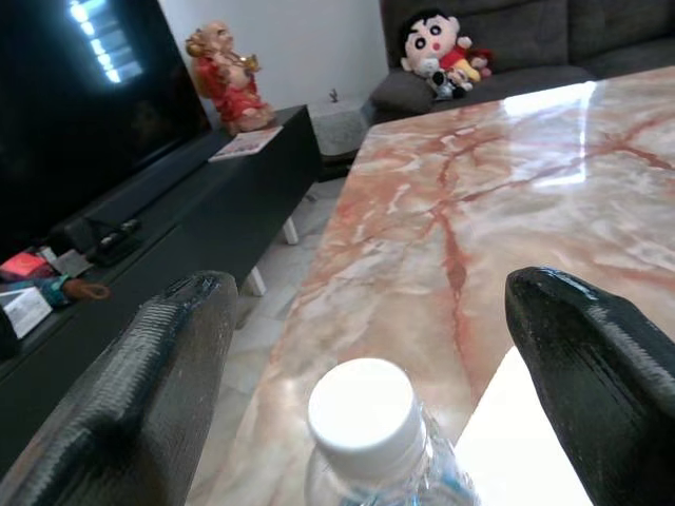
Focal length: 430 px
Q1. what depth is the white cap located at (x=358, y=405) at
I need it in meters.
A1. 0.112 m

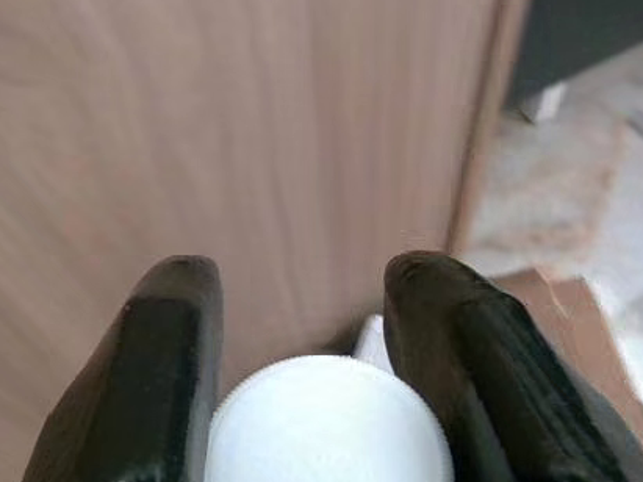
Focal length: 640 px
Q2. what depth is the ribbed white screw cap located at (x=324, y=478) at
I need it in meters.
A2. 0.067 m

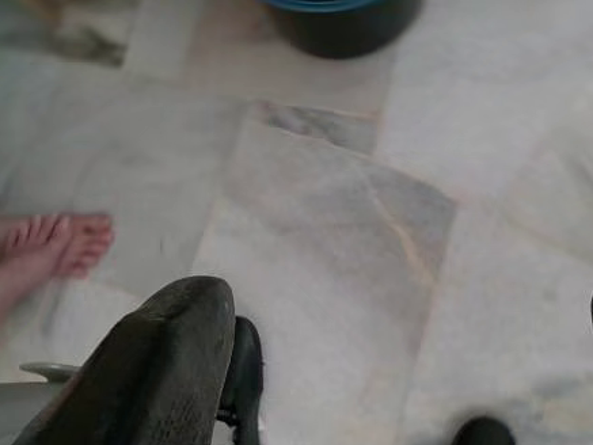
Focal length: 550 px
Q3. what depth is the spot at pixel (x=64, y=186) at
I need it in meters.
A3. 0.876 m

